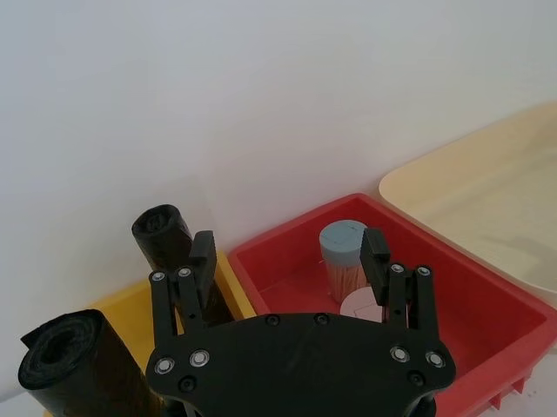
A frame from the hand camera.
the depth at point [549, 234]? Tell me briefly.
394 mm or so.
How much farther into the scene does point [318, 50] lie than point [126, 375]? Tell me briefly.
147 mm, approximately.
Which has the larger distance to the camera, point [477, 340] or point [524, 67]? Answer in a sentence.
Point [524, 67] is deeper.
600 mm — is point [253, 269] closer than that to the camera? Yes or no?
yes
